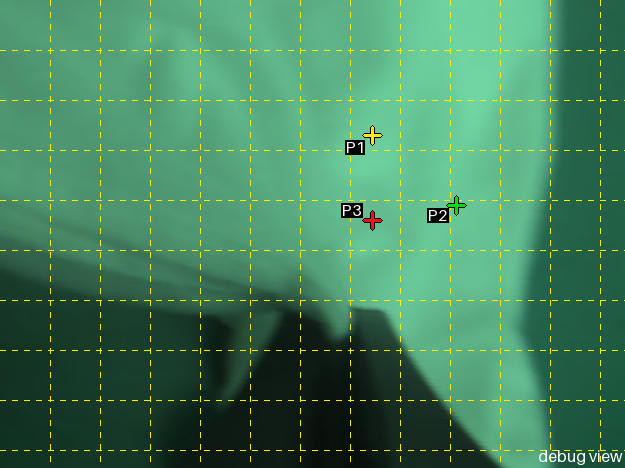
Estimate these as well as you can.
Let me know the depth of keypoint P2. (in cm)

19 cm

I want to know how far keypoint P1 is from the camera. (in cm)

18 cm

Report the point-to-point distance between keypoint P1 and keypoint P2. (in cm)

3 cm

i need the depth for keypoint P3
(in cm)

18 cm

